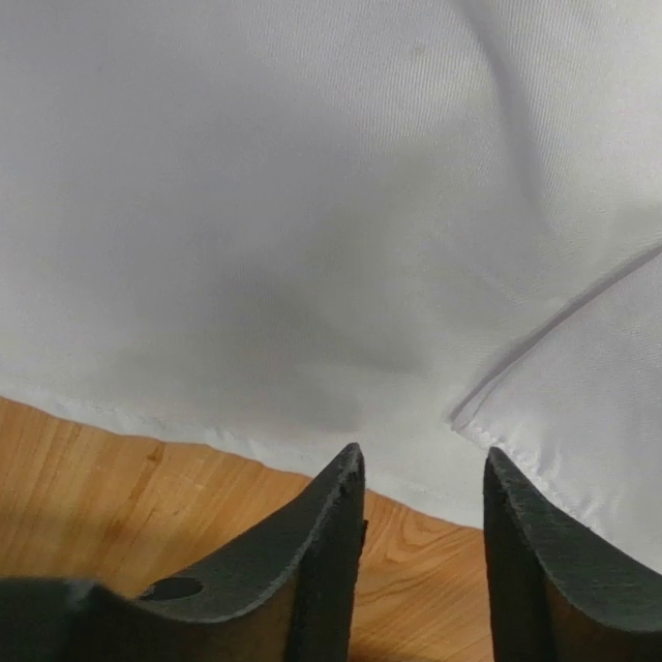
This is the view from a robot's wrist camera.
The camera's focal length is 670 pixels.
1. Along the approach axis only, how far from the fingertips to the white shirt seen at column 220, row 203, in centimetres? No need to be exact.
Counting only the direction the gripper points, the white shirt seen at column 220, row 203 is ahead of the jaw tips by 3 cm.
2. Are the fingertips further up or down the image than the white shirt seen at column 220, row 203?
In the image, the fingertips appear further down.
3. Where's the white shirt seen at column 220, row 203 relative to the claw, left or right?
With respect to the fingers, the white shirt seen at column 220, row 203 is located on the left.
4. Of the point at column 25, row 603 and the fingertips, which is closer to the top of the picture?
The fingertips are closer to the top edge than the point at column 25, row 603.
